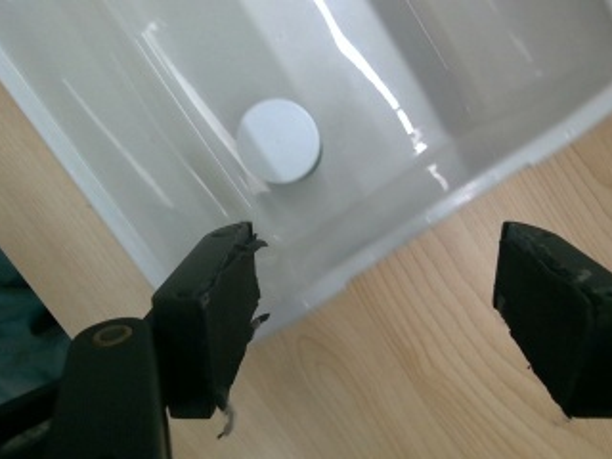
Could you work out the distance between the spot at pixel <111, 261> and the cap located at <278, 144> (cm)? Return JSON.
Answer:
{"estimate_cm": 14.6}
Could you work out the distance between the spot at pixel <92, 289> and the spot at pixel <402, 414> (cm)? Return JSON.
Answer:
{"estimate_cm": 22.0}
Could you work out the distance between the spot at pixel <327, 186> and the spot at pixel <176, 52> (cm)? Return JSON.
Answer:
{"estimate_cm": 12.0}
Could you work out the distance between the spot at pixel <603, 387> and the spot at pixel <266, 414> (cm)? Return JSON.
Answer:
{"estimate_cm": 24.9}
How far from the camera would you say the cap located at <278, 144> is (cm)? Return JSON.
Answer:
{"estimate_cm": 20.4}
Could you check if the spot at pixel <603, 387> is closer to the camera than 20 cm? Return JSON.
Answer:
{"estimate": true}
